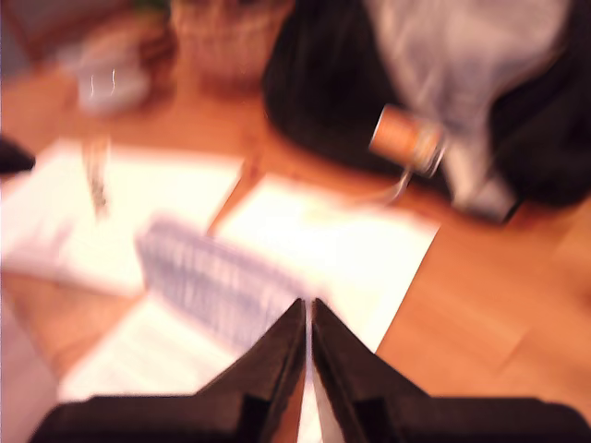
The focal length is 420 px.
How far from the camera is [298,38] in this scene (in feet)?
1.851

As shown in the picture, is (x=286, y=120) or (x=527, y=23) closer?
(x=527, y=23)

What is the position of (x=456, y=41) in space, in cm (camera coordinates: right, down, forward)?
(16.8, -19.7, 45.6)

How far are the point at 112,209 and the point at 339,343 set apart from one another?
0.454 meters

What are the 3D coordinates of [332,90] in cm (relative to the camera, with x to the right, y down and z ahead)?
(4.2, -18.1, 57.0)

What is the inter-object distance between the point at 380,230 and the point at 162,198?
0.259 m

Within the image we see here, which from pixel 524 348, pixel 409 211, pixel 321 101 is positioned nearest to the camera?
pixel 524 348

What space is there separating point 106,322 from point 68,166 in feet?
0.971

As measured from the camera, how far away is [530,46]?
43.1 cm

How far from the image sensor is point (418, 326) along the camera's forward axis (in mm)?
338

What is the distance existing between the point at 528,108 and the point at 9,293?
1.797 ft

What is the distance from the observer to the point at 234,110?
0.639 metres

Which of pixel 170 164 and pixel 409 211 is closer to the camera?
pixel 409 211

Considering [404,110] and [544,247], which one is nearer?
[544,247]

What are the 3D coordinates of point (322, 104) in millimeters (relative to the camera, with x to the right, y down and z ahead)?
(28, -161, 565)

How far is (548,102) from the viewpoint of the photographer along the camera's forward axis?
16.23 inches

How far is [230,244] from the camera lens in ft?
1.410

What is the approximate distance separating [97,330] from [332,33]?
1.439 feet

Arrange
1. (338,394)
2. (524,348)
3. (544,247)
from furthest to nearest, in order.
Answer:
(544,247)
(524,348)
(338,394)

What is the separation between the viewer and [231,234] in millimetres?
439

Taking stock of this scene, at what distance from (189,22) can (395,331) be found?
1.798 ft

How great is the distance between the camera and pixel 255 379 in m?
0.084

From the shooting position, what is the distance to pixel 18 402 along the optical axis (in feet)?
1.062
